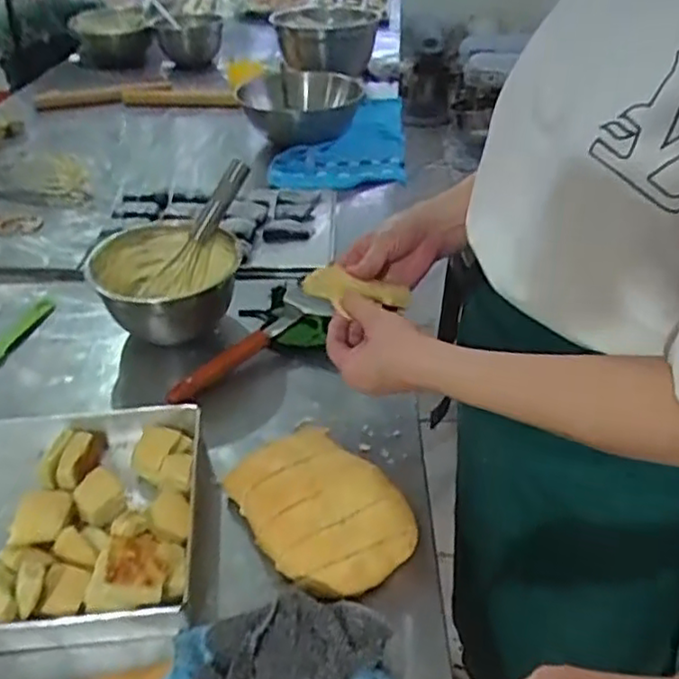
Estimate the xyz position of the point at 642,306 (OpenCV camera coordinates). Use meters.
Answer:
(0.212, -0.023, 0.475)

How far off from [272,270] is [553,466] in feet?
1.57

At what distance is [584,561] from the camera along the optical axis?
609 millimetres

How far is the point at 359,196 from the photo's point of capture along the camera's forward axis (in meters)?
1.16

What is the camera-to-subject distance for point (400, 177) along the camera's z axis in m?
1.19

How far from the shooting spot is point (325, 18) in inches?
61.02

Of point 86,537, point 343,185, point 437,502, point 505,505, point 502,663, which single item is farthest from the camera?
point 437,502

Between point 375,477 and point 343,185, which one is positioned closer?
point 375,477

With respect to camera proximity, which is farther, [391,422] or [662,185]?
[391,422]

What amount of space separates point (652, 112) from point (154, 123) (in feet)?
4.21

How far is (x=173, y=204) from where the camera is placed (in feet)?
3.45

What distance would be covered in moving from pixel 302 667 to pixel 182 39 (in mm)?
1629

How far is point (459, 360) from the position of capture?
0.53m

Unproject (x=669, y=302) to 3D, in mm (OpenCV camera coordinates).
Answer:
(228, -26, 469)

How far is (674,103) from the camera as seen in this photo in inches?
15.58

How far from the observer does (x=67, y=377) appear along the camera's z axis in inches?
30.66

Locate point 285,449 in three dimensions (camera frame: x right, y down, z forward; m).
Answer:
(-0.049, 0.101, 0.619)

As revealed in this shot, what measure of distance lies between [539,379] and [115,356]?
1.605 ft

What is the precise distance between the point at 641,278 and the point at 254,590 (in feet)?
1.29

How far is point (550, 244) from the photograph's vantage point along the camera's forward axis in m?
0.47

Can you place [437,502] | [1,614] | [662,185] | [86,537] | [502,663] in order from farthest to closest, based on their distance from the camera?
[437,502] > [502,663] > [86,537] > [1,614] > [662,185]

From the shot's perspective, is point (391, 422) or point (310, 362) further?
point (310, 362)

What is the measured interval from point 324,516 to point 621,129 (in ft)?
1.19
